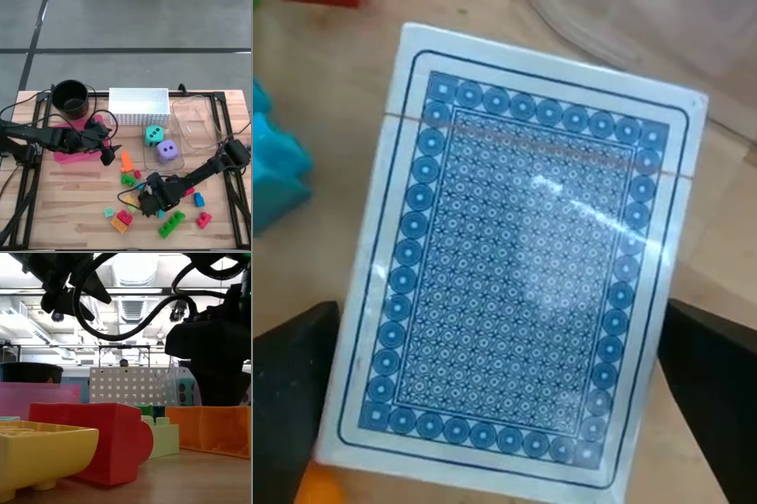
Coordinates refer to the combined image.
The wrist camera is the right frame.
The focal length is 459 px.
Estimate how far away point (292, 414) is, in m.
0.082
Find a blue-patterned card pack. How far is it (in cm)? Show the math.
Position in the image: (517, 266)
Endpoints: (360, 241), (665, 303)
Span in the image = √((665 - 360)² + (303 - 241)²) = 311 px
Real span ≈ 6.2 cm
Distance = focal length × real span / span in the image = 459 × 6.2 / 311 = 9.2 cm
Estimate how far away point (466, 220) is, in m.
0.089
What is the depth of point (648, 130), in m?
0.091
